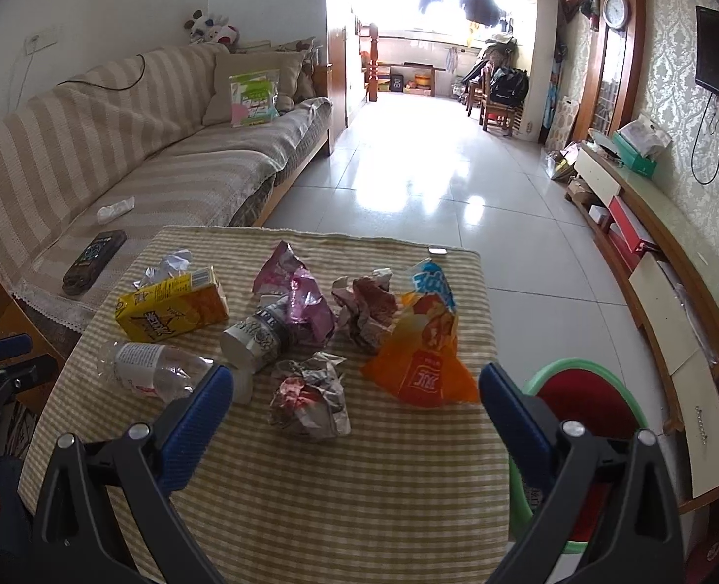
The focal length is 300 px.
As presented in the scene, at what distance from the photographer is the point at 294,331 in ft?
0.928

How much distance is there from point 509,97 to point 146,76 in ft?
9.158

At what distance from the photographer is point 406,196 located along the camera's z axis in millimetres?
1437

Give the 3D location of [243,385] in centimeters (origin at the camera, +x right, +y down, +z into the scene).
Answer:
(-11.2, 9.2, 26.9)

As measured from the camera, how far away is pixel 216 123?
1208 millimetres

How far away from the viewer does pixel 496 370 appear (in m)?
0.098

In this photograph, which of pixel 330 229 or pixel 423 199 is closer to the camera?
pixel 330 229

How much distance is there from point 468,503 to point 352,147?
2085 mm

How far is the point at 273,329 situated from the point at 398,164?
1683 millimetres

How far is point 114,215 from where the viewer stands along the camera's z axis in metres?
0.619

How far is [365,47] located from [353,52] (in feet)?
3.029

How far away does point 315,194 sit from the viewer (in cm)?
143.7

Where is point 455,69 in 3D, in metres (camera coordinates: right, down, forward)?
(1.396, -3.181, 3.340)

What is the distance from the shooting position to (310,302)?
29.9cm

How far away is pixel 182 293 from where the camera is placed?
0.932 feet

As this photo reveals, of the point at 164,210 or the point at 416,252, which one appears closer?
the point at 416,252

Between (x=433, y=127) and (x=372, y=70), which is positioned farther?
(x=372, y=70)

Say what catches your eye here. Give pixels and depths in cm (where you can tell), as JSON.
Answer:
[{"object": "crumpled paper ball", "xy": [309, 400], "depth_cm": 20.9}, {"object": "low TV cabinet", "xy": [663, 277]}, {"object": "orange snack bag", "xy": [422, 350], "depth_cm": 26.5}]
